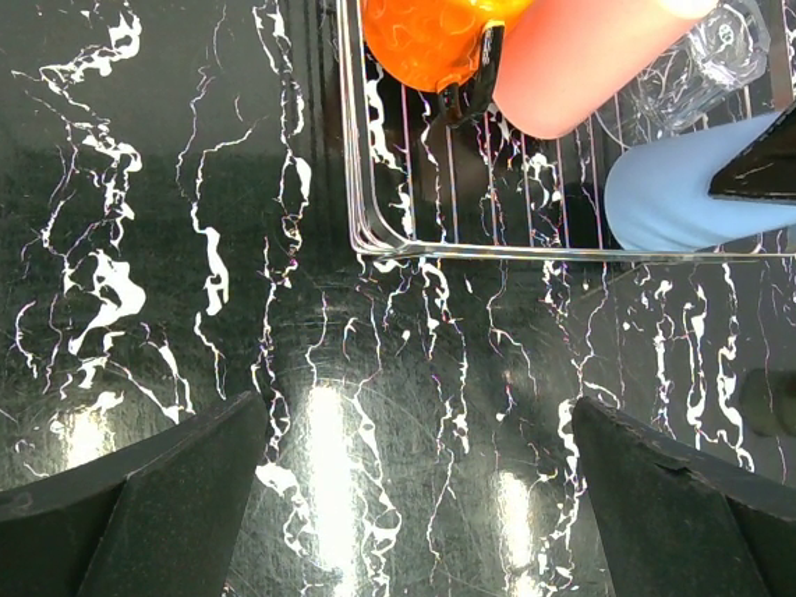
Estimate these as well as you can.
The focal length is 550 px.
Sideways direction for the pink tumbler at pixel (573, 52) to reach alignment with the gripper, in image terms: left.
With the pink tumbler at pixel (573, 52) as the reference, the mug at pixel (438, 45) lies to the left in the picture.
